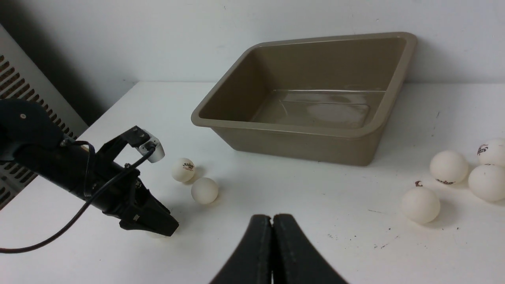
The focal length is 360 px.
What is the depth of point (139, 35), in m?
0.83
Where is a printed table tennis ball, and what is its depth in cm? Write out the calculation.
Location: (449, 164)
Opposite edges: (449, 150), (449, 184)
Size in the image = 184 − 150 = 34 px
Real size ≈ 3.9 cm
Depth = focal length × real size / size in the image = 360 × 3.9 / 34 = 41.3 cm
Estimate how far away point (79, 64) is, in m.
1.06
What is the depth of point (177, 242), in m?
0.51
